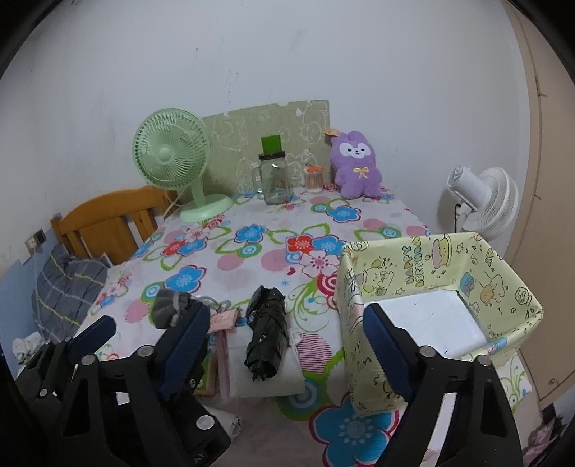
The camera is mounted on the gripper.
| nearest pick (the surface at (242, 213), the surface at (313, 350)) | The surface at (313, 350). |
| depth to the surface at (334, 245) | 40.0 centimeters. |
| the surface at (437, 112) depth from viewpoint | 53.4 centimeters. |
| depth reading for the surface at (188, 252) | 44.7 centimeters. |
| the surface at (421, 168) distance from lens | 65.3 centimeters. |
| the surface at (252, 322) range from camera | 21.5 centimeters. |
